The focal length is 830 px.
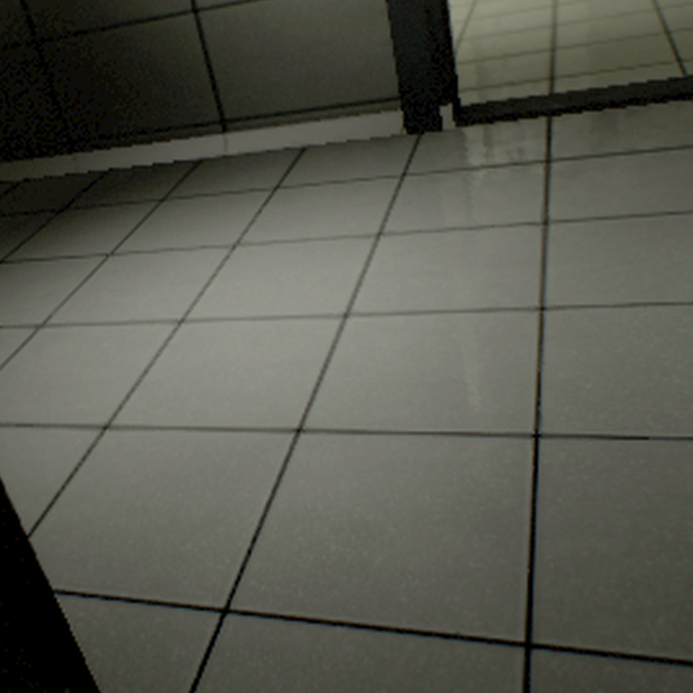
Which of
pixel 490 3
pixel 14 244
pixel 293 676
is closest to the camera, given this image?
pixel 293 676

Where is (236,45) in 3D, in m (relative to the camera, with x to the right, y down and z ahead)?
(-0.48, -1.29, 3.42)

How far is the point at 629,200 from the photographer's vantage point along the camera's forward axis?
2.58 meters

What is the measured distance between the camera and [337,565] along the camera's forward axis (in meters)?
1.52

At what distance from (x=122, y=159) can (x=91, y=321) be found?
1.58 meters

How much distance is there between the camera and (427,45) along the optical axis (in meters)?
3.25

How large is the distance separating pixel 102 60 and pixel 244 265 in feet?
5.21

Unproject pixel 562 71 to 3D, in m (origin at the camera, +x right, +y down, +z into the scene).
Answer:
(0.94, -1.26, 3.83)

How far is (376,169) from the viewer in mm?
3190

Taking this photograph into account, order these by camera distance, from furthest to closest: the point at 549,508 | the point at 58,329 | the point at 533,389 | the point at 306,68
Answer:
the point at 306,68
the point at 58,329
the point at 533,389
the point at 549,508

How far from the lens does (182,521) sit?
1.67 meters

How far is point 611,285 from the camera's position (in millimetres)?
2179

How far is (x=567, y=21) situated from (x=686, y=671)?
4.05 m

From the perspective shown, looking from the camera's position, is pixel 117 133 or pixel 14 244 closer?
pixel 14 244

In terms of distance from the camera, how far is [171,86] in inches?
141

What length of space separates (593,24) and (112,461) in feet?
12.1

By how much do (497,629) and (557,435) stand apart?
0.49m

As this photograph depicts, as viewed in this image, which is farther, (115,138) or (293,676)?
(115,138)

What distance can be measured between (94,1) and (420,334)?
2.36 metres

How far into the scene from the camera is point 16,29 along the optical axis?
11.7 ft

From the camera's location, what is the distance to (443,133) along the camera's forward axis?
11.2 feet

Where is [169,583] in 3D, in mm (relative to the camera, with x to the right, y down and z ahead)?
(-338, 434, 1533)

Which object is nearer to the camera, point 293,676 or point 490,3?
point 293,676
